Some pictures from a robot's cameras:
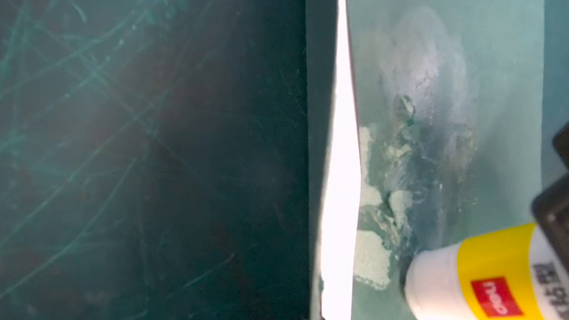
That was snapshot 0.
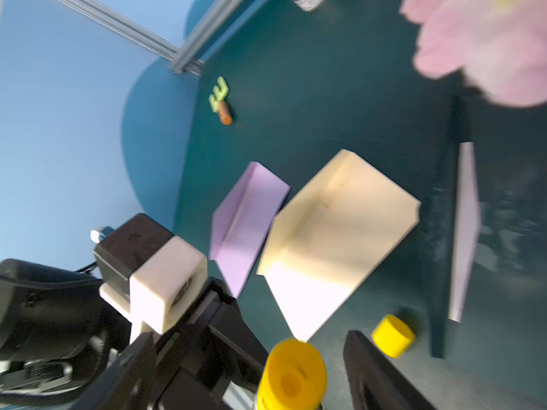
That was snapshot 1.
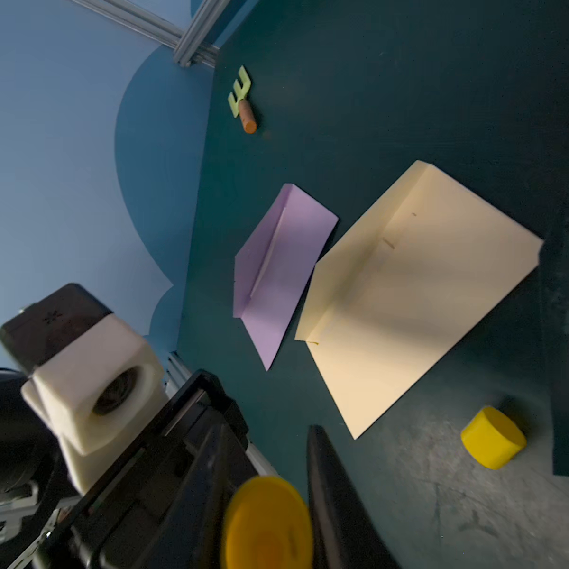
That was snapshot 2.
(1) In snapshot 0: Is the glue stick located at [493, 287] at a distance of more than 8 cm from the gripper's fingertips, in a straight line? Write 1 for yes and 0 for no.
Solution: 0
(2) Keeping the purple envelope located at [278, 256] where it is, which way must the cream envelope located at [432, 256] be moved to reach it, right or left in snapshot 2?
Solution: Left
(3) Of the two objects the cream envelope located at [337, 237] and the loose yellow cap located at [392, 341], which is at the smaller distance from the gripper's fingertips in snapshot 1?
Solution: The loose yellow cap
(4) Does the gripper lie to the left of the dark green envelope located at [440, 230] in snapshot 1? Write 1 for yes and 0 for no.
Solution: 1
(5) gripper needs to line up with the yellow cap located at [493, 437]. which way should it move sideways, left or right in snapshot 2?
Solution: Right
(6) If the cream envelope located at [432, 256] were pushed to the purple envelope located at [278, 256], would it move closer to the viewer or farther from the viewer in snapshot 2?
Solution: Farther
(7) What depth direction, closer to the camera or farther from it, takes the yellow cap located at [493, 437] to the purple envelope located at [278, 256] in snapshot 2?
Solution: Farther
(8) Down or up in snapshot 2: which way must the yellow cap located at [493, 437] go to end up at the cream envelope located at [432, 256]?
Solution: Up
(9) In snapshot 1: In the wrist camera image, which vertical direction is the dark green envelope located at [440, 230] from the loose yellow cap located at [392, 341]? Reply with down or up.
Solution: Up
